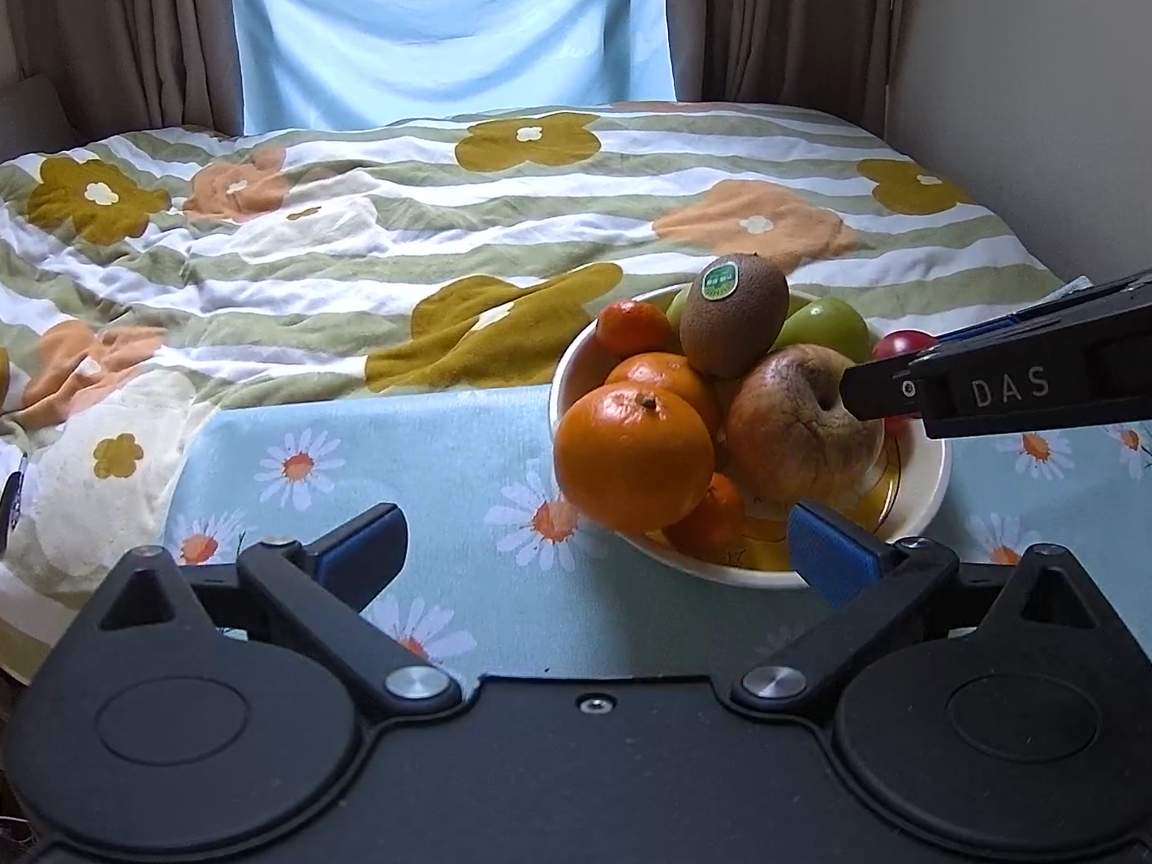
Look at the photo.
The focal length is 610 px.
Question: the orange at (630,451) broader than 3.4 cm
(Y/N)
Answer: Y

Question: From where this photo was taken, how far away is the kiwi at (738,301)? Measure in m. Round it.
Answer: ~0.26 m

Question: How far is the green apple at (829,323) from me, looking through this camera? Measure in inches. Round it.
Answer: ~12 in

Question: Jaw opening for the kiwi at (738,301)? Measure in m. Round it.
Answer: ~0.04 m

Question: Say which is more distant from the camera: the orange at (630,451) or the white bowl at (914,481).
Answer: the white bowl

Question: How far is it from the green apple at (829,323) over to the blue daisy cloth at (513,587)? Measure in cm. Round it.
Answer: ~20 cm

